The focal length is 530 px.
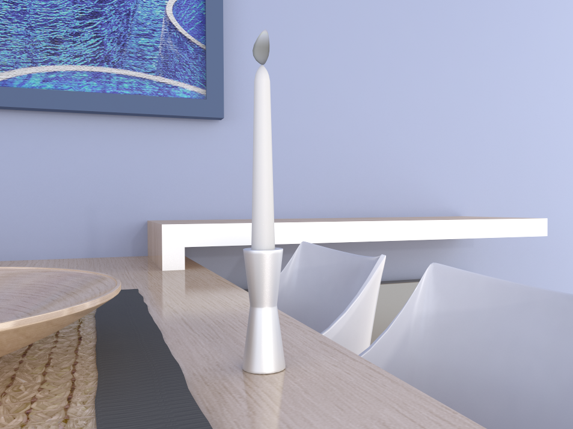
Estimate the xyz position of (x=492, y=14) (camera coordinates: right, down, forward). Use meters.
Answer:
(0.89, -0.87, 2.30)

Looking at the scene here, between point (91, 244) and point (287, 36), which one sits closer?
point (91, 244)

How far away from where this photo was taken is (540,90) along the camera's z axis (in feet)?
7.85

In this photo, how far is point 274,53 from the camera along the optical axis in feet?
6.49

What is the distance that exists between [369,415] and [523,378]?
393 mm

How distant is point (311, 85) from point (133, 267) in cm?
98

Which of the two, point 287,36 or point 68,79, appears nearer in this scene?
point 68,79

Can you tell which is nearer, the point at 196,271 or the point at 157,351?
the point at 157,351

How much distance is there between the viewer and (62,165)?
5.73ft

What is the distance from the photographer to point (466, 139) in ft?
7.42

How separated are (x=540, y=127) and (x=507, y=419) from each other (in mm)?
1987

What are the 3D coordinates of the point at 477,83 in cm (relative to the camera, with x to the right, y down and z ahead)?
(82, -56, 228)

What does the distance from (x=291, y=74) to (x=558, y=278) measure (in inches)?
60.9

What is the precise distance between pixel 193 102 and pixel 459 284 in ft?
4.08

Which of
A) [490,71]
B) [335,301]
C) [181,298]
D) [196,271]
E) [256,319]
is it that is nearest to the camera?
[256,319]

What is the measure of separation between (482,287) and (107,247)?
1.34 meters

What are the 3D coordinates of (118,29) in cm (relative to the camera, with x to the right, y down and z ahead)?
(-54, -60, 173)

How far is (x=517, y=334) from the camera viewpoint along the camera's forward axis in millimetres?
739

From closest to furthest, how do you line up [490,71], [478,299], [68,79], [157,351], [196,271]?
[157,351] → [478,299] → [196,271] → [68,79] → [490,71]

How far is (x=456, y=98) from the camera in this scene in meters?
2.25

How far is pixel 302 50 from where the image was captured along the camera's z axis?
201 cm

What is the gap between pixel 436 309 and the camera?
0.85 meters

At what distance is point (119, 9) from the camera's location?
5.69ft
